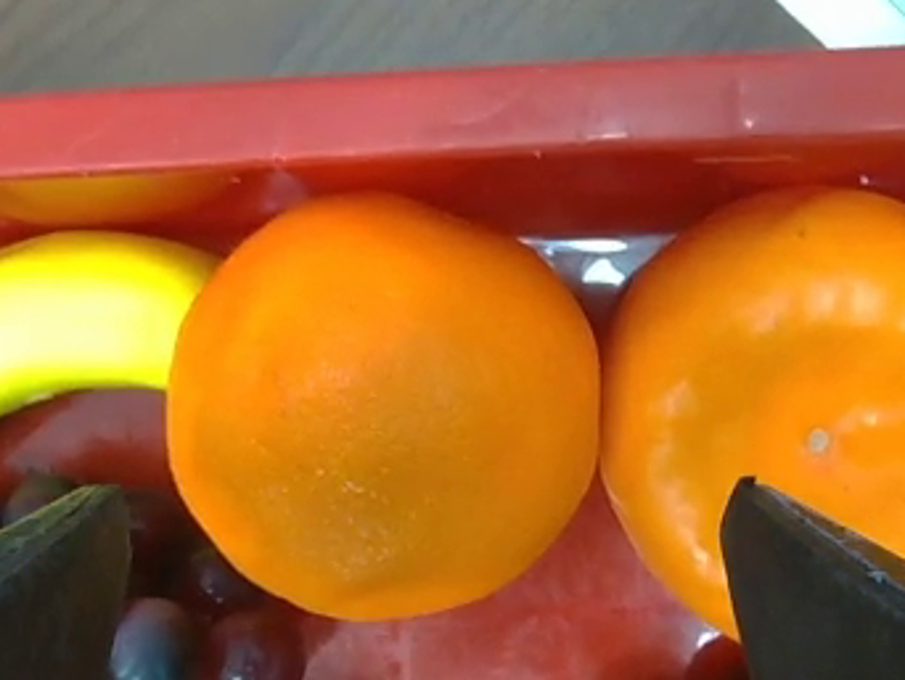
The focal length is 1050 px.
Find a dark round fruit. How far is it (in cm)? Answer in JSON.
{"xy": [154, 652], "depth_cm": 19.2}
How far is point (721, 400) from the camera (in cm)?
17.4
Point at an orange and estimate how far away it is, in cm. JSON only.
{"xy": [385, 374], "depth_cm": 15.5}
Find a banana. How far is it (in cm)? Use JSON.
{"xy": [19, 326], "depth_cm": 21.0}
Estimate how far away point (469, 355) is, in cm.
15.7
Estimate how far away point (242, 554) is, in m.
0.171
